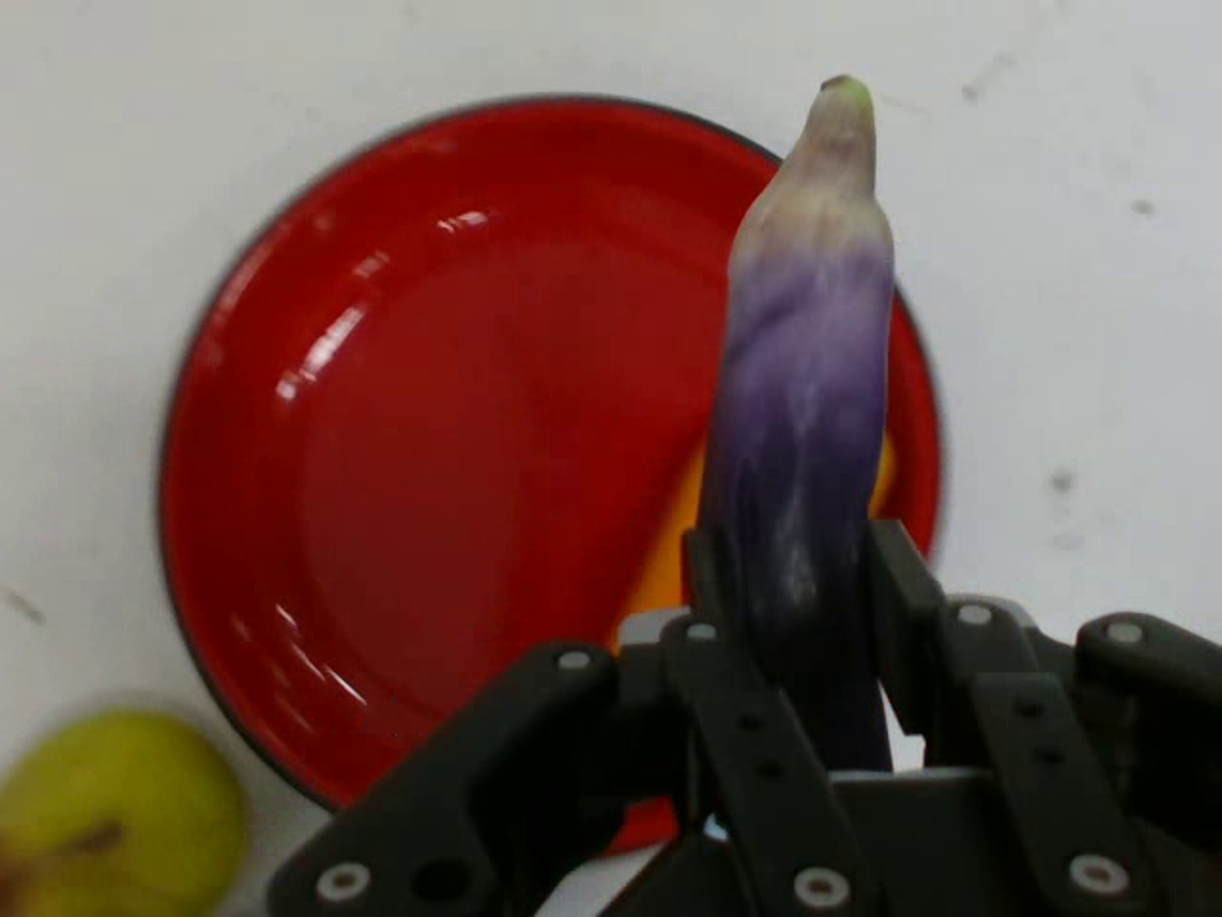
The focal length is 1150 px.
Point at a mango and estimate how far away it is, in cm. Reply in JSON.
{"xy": [659, 554], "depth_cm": 37.4}
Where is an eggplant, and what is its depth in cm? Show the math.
Location: (800, 402)
Edges: (713, 422), (885, 424)
Size in the image = sqrt((885 - 713)^2 + (424 - 422)^2) = 172 px
Actual size: about 2.7 cm
Depth = focal length * actual size / size in the image = 1150 * 2.7 / 172 = 18.1 cm
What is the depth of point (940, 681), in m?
0.146
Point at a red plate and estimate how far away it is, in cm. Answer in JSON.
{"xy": [461, 495], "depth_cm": 38.6}
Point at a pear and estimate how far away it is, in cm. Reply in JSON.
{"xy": [115, 812], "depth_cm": 31.8}
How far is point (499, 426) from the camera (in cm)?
38.9
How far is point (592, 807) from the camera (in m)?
0.146
